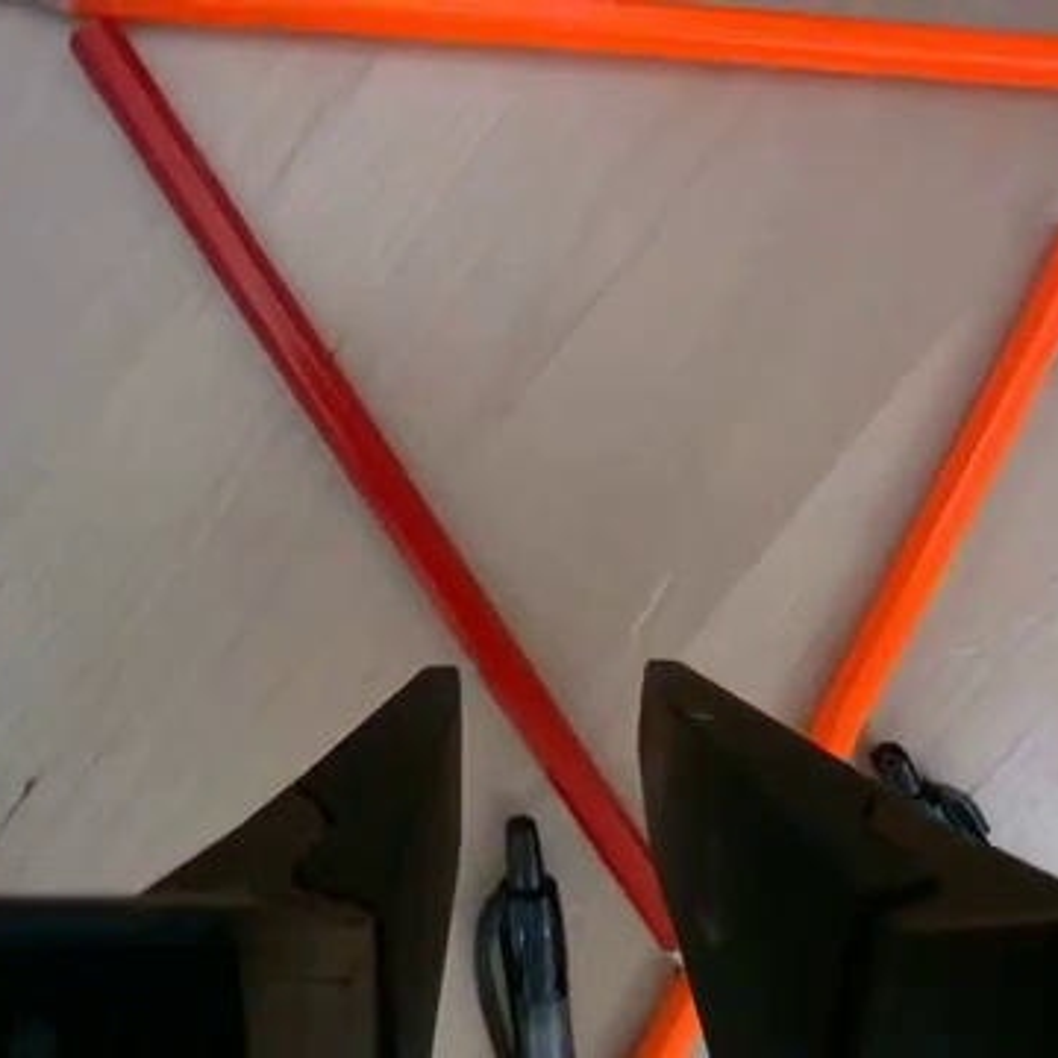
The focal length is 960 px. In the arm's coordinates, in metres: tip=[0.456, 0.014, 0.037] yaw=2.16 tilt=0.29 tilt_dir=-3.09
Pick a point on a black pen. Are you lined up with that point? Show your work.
Black pen: at (521, 968)
Where the gripper would land: (473, 643)
Offset right in the image ≈ 0.007 m
Offset up in the image ≈ -0.052 m
Image right, in the arm's axes = (cos(yaw), sin(yaw)) = (cos(2.16), sin(2.16)) = (-0.556, 0.831)
Image up, in the arm's axes = (-sin(yaw), cos(yaw)) = (-0.831, -0.556)
Move = offset right × image right + offset up × image up = 0.007 × (-0.556, 0.831) + (-0.052) × (-0.831, -0.556) = (0.039, 0.035) m
Target = tip + move = (0.456, 0.014) + (0.039, 0.035) = (0.495, 0.049) m
Distance to move = √(0.039² + 0.035²) = 0.052 m
Lined up (within 0.02 m)? 0.052 ≥ 0.02, so no
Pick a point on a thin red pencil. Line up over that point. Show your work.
Thin red pencil: at (116, 69)
Where the gripper would land: (473, 643)
Offset right in the image ≈ -0.048 m
Offset up in the image ≈ 0.080 m
Image right, in the arm's axes = (cos(yaw), sin(yaw)) = (cos(2.16), sin(2.16)) = (-0.556, 0.831)
Image up, in the arm's axes = (-sin(yaw), cos(yaw)) = (-0.831, -0.556)
Move = offset right × image right + offset up × image up = -0.048 × (-0.556, 0.831) + 0.080 × (-0.831, -0.556) = (-0.040, -0.084) m
Target = tip + move = (0.456, 0.014) + (-0.040, -0.084) = (0.416, -0.070) m
Distance to move = √((-0.040)² + (-0.084)²) = 0.093 m
Already lined up (within 0.02 m)? 0.093 ≥ 0.02, so no
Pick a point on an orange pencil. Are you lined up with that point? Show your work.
Orange pencil: at (997, 45)
Where the gripper would land: (473, 643)
Offset right in the image ≈ 0.078 m
Offset up in the image ≈ 0.088 m
Image right, in the arm's axes = (cos(yaw), sin(yaw)) = (cos(2.16), sin(2.16)) = (-0.556, 0.831)
Image up, in the arm's axes = (-sin(yaw), cos(yaw)) = (-0.831, -0.556)
Move = offset right × image right + offset up × image up = 0.078 × (-0.556, 0.831) + 0.088 × (-0.831, -0.556) = (-0.116, 0.016) m
Target = tip + move = (0.456, 0.014) + (-0.116, 0.016) = (0.340, 0.030) m
Distance to move = √((-0.116)² + 0.016²) = 0.117 m
Lined up (within 0.02 m)? 0.117 ≥ 0.02, so no
